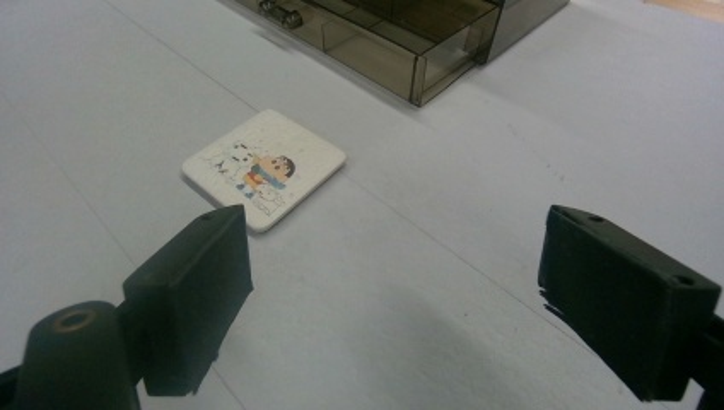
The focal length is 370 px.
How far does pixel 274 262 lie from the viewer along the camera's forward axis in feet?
0.488

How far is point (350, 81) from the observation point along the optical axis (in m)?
0.223

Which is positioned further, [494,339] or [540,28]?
[540,28]

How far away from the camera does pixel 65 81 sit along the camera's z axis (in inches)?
8.63

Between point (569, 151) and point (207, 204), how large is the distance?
181 mm

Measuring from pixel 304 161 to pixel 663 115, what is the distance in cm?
20.5

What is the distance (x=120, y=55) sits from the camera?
9.33 inches

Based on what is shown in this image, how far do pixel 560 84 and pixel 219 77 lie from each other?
208 millimetres

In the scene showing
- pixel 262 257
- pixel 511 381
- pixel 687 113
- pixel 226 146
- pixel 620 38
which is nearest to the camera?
pixel 511 381

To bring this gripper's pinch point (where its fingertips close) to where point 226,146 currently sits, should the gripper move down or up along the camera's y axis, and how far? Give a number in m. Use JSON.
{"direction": "up", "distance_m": 0.035}

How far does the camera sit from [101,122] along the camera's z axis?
0.646 ft

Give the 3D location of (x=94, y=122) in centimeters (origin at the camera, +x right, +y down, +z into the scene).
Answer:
(-14.2, -4.4, 19.7)

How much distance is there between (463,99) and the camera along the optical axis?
0.702ft

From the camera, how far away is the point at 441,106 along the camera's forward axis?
0.210m

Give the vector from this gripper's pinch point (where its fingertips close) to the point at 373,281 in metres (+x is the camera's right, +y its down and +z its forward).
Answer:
(-0.004, 0.023, 0.033)

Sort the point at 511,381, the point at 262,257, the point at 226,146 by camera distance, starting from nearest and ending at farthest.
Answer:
the point at 511,381
the point at 262,257
the point at 226,146

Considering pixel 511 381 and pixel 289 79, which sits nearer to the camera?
pixel 511 381

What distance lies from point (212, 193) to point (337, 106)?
0.280 ft

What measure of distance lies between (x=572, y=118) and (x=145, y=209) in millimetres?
224

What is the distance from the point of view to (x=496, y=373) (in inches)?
4.98

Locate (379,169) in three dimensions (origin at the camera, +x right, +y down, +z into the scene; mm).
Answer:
(9, -17, 180)

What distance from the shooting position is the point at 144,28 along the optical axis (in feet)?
0.848

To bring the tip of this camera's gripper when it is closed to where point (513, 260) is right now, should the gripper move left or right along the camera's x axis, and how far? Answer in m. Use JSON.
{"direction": "right", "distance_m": 0.054}

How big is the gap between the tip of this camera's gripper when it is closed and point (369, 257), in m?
0.042

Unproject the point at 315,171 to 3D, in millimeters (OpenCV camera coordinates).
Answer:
(-21, -15, 173)

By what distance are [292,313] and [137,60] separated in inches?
7.90
